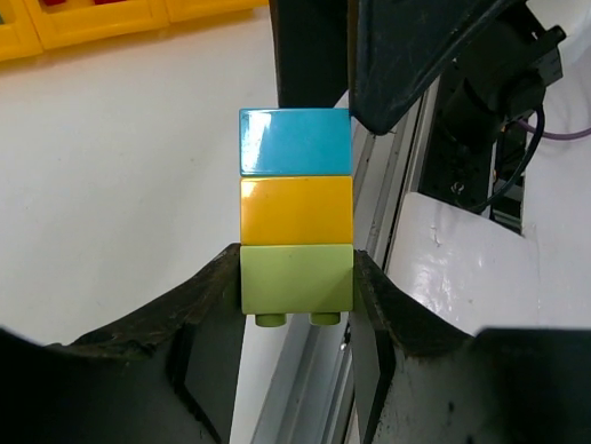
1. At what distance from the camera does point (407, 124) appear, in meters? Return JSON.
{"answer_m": 0.503}
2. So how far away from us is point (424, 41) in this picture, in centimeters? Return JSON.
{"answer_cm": 11.9}
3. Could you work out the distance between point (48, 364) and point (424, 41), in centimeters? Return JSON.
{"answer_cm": 11.4}
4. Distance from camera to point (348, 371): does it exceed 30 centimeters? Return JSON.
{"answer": true}
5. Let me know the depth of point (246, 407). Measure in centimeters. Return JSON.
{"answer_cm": 33.8}
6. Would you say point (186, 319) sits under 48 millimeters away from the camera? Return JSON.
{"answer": false}
